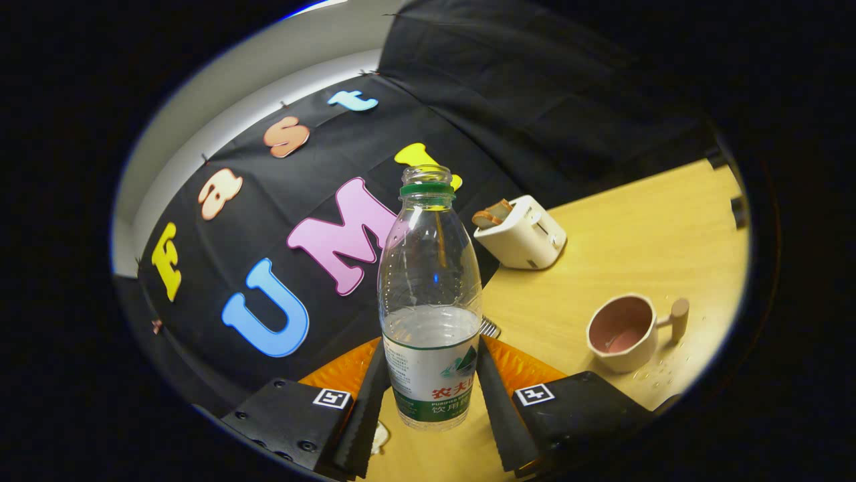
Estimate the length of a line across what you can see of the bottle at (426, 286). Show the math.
Actual size ~ 5.4 cm
Endpoints: (378, 287), (481, 285)
Size in pixels = sqrt((481 - 378)**2 + (287 - 285)**2) = 103 px
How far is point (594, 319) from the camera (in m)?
0.175
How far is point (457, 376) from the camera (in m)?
0.102
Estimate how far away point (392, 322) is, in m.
0.104
